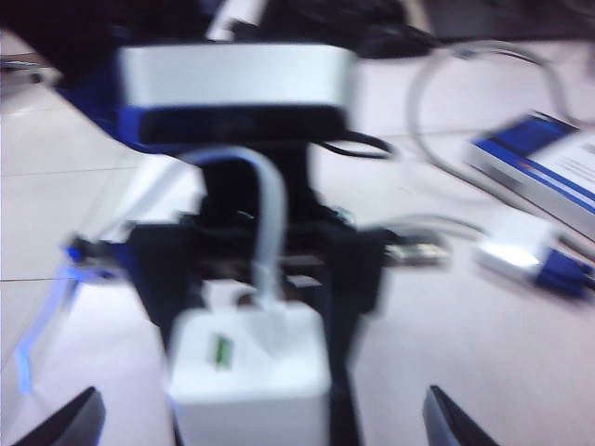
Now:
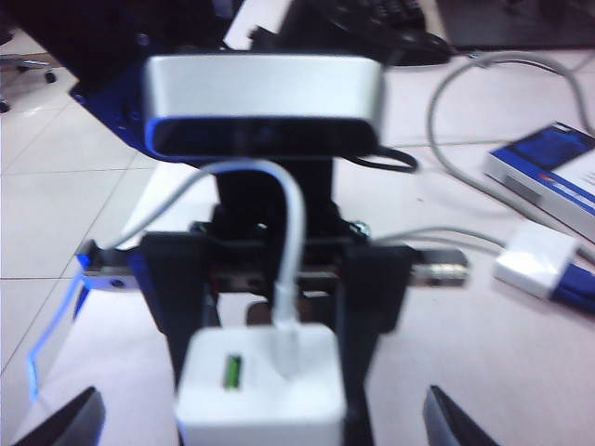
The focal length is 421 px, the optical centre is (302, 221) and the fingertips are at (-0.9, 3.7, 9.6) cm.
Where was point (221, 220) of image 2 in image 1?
[207, 211]
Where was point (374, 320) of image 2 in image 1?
[354, 300]
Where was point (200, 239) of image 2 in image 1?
[184, 228]
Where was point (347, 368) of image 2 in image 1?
[332, 347]
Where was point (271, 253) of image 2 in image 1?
[251, 236]
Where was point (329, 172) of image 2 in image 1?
[304, 158]
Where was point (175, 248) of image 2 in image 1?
[160, 237]
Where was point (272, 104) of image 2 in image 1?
[247, 92]
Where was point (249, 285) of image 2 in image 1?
[234, 271]
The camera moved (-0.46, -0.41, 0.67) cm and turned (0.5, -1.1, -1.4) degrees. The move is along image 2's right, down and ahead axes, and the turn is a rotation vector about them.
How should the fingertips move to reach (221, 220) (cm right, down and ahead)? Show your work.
Same point in image 1: (207, 211)
Lens distortion: small
With the camera's turn undone = (207, 211) rotated by (-0.5, 1.1, 1.4) degrees = (216, 212)
Parallax in y = 212 - 220 = -8 px, too small to triangulate
Estimated depth: about 18.6 cm
Right of the camera = (x - centre x) * depth / focal length = (221 - 302) * 18.6 / 421 = -3.6 cm
Down from the camera = (y - centre y) * depth / focal length = (220 - 221) * 18.6 / 421 = 0.0 cm
Offset = (right, down, depth) - fingertips = (-3.6, 0.0, 18.6) - (-0.9, 3.7, 9.6) = (-2.7, -3.7, 9.0) cm
Would the fingertips close on that exact spot? no
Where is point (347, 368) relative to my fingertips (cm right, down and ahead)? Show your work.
Same point in image 1: (332, 347)
Lens distortion: small
With the camera's turn undone = (332, 347) rotated by (-0.5, 1.1, 1.4) degrees = (337, 352)
Parallax in y = 352 - 368 = -16 px
Pixels from centre = 352 - 221 = 131 px
Depth = (focal length * move down - pixels from centre * move ahead) / parallax = (421 * (-0.41) - 131 * 0.67) / (-16) = (-172.61 - 87.77) / (-16) = -260.38 / (-16) = 16.3 cm
Right of the camera = (x - centre x) * depth / focal length = (347 - 302) * 16.3 / 421 = 1.7 cm
Down from the camera = (y - centre y) * depth / focal length = (368 - 221) * 16.3 / 421 = 5.7 cm
Offset = (right, down, depth) - fingertips = (1.7, 5.7, 16.3) - (-0.9, 3.7, 9.6) = (2.6, 2.0, 6.7) cm
Would the fingertips close on that exact spot? no
